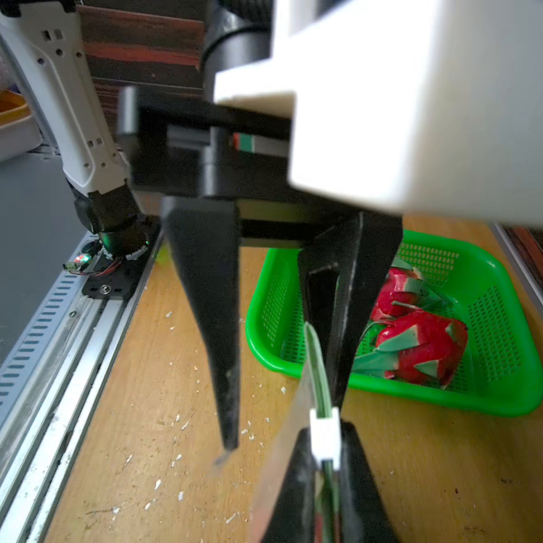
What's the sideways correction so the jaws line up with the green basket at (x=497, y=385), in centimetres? Right: 24.2 centimetres.
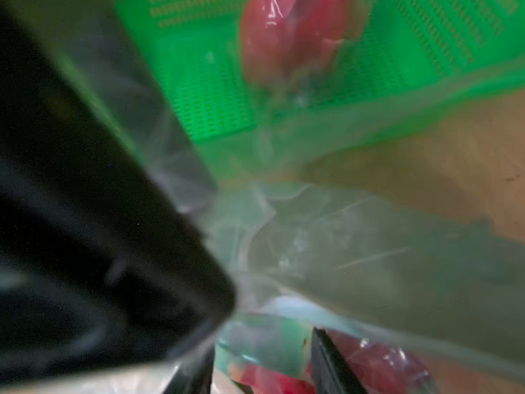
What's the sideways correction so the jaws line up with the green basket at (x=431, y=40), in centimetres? Right: 17.8 centimetres.
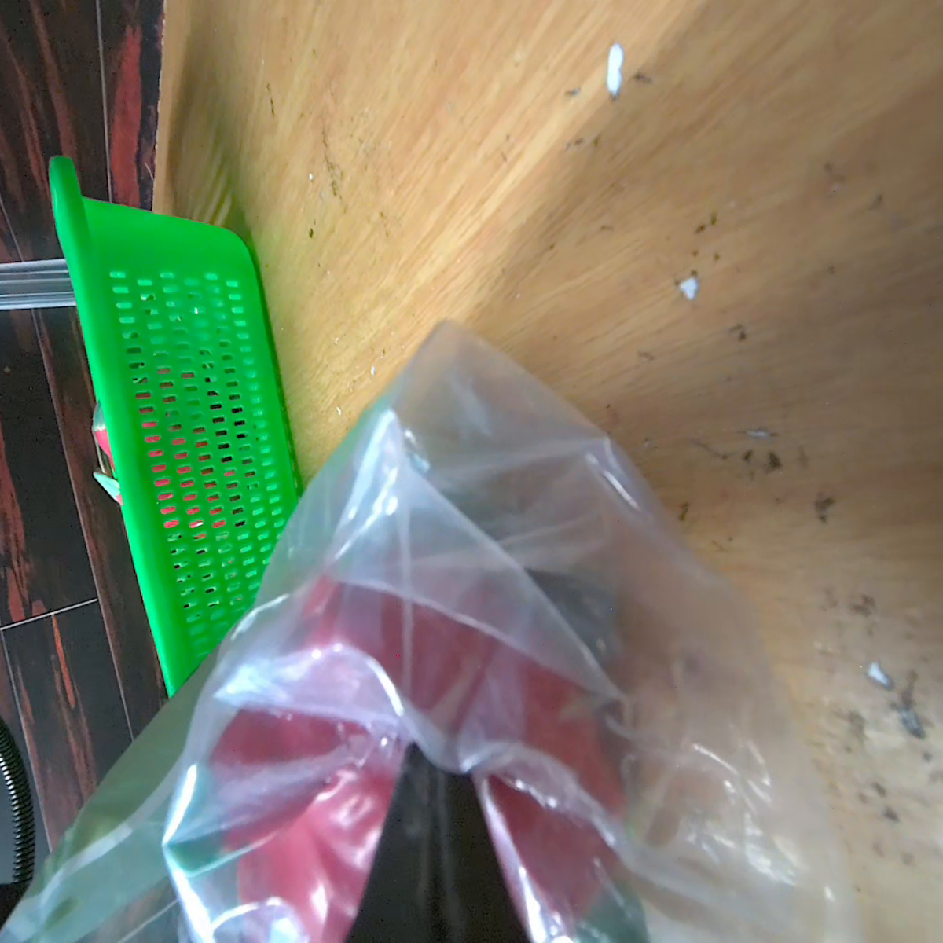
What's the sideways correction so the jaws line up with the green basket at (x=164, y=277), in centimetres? Left: 13.9 centimetres.
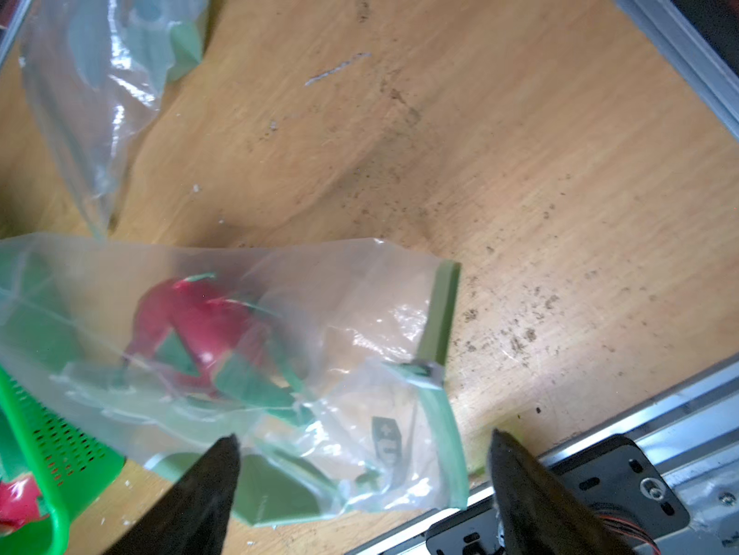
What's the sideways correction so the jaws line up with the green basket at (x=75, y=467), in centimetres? Left: 32.1 centimetres.
